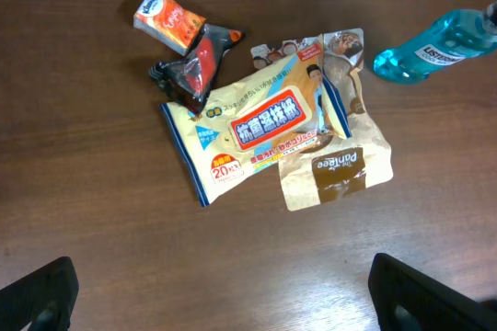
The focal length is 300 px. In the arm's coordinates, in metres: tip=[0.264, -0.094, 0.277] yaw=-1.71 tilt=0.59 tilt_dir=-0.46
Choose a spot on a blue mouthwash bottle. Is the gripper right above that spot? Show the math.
Blue mouthwash bottle: pixel (462, 37)
Where the gripper would land: (177, 214)
Offset right in the picture: about 0.303 m
Offset up in the picture: about 0.202 m
Picture right, in the arm's axes = (cos(yaw), sin(yaw)) = (cos(-1.71), sin(-1.71)) = (-0.139, -0.990)
Picture up, in the arm's axes = (-sin(yaw), cos(yaw)) = (0.990, -0.139)
Move = offset right * picture right + offset up * picture up = 0.303 * (-0.139, -0.990) + 0.202 * (0.990, -0.139) = (0.158, -0.328) m
New position = tip + move = (0.264, -0.094) + (0.158, -0.328) = (0.422, -0.422) m
Distance to move = sqrt(0.158^2 + (-0.328)^2) = 0.364 m
Lined up (within 0.02 m)? 0.364 >= 0.02, so no
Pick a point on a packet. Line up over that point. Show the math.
Packet: pixel (172, 24)
Where the gripper would land: (177, 214)
Offset right in the picture: about -0.013 m
Offset up in the picture: about 0.229 m
Picture right, in the arm's axes = (cos(yaw), sin(yaw)) = (cos(-1.71), sin(-1.71)) = (-0.139, -0.990)
Picture up, in the arm's axes = (-sin(yaw), cos(yaw)) = (0.990, -0.139)
Move = offset right * picture right + offset up * picture up = -0.013 * (-0.139, -0.990) + 0.229 * (0.990, -0.139) = (0.229, -0.019) m
New position = tip + move = (0.264, -0.094) + (0.229, -0.019) = (0.493, -0.113) m
Distance to move = sqrt(0.229^2 + (-0.019)^2) = 0.230 m
Already lined up (within 0.02 m)? 0.230 >= 0.02, so no
